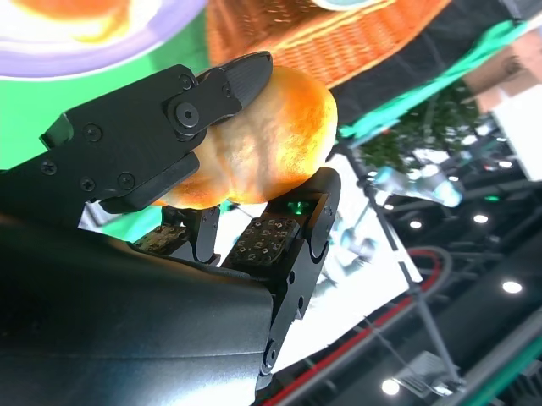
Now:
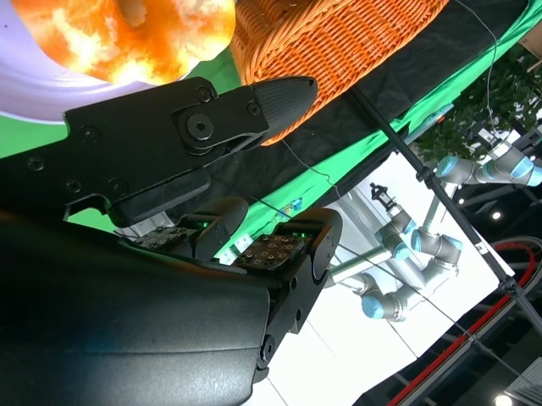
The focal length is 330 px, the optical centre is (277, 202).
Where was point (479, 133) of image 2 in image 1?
[415, 152]
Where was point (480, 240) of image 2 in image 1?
[398, 248]
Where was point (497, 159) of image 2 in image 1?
[425, 178]
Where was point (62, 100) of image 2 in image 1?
[18, 58]
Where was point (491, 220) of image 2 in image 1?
[410, 228]
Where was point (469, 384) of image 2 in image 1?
[366, 370]
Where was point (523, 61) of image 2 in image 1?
[462, 91]
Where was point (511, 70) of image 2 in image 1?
[452, 97]
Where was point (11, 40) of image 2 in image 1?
out of view
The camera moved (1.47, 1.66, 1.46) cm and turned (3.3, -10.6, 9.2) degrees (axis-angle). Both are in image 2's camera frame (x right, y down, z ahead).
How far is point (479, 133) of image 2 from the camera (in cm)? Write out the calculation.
In image 1: (415, 152)
Lens distortion: small
Without the rotation = (415, 152) rotated by (-3.3, 10.6, -9.2) degrees = (482, 139)
Disparity in y = 139 - 133 = 6 px, too small to triangulate
Depth ≈ 101.2 cm
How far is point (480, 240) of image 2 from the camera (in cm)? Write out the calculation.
In image 1: (398, 248)
Lens distortion: small
Without the rotation = (398, 248) rotated by (-3.3, 10.6, -9.2) degrees = (483, 245)
Disparity in y = 245 - 240 = 5 px, too small to triangulate
Depth ≈ 95.3 cm
